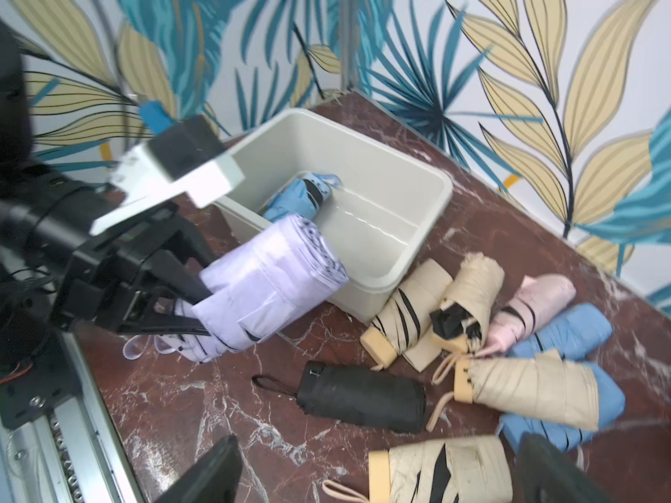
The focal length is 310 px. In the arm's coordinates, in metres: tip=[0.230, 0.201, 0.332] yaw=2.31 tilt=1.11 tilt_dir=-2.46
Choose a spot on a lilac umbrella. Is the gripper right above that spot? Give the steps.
Lilac umbrella: pixel (272, 282)
Going straight down, the gripper lands at: (348, 501)
Error right in the image ~ -0.073 m
Error up in the image ~ 0.115 m
Image right, in the arm's axes = (cos(yaw), sin(yaw)) = (cos(2.31), sin(2.31)) = (-0.674, 0.739)
Image up, in the arm's axes = (-sin(yaw), cos(yaw)) = (-0.739, -0.674)
Move = error right * image right + error up * image up = -0.073 * (-0.674, 0.739) + 0.115 * (-0.739, -0.674) = (-0.036, -0.131) m
Target = tip + move = (0.230, 0.201) + (-0.036, -0.131) = (0.194, 0.070) m
Length of the move = sqrt((-0.036)**2 + (-0.131)**2) = 0.136 m
Lined up (within 0.02 m)? 0.136 >= 0.02, so no
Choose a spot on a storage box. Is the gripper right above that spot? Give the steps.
Storage box: pixel (378, 149)
Going straight down, the gripper lands at: (348, 501)
Error right in the image ~ 0.007 m
Error up in the image ~ 0.390 m
Image right, in the arm's axes = (cos(yaw), sin(yaw)) = (cos(2.31), sin(2.31)) = (-0.674, 0.739)
Image up, in the arm's axes = (-sin(yaw), cos(yaw)) = (-0.739, -0.674)
Move = error right * image right + error up * image up = 0.007 * (-0.674, 0.739) + 0.390 * (-0.739, -0.674) = (-0.293, -0.258) m
Target = tip + move = (0.230, 0.201) + (-0.293, -0.258) = (-0.063, -0.057) m
Length of the move = sqrt((-0.293)**2 + (-0.258)**2) = 0.390 m
Lined up (within 0.02 m)? 0.390 >= 0.02, so no
